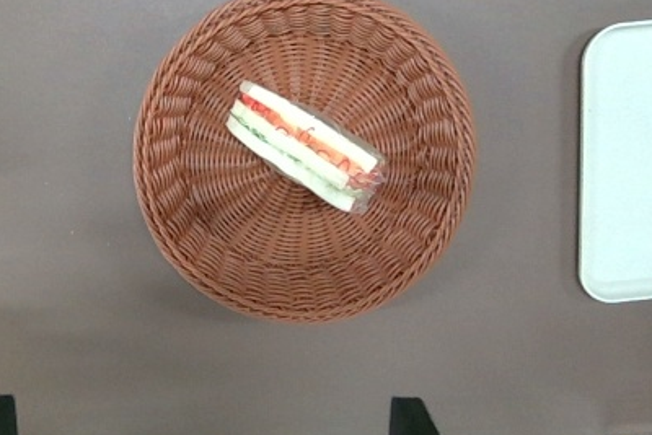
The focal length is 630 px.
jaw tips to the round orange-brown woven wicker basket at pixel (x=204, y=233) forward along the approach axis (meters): 0.432
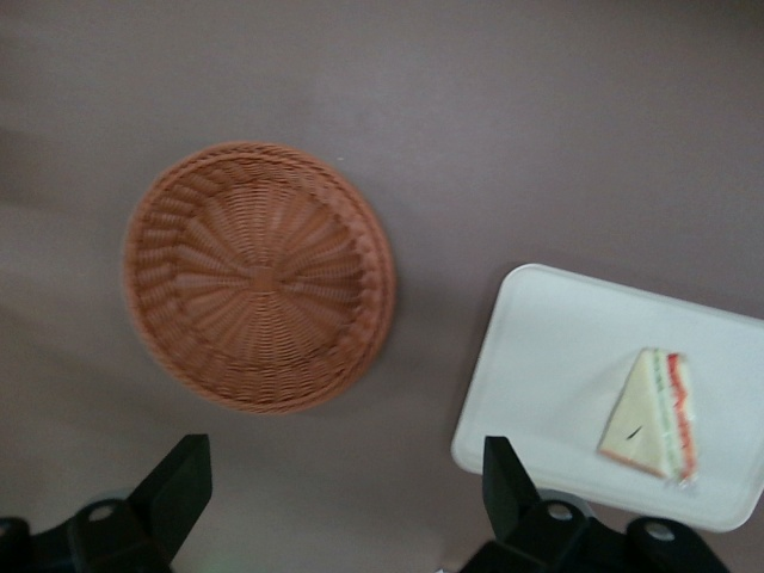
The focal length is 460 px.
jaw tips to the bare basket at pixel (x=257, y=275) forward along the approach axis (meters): 0.375
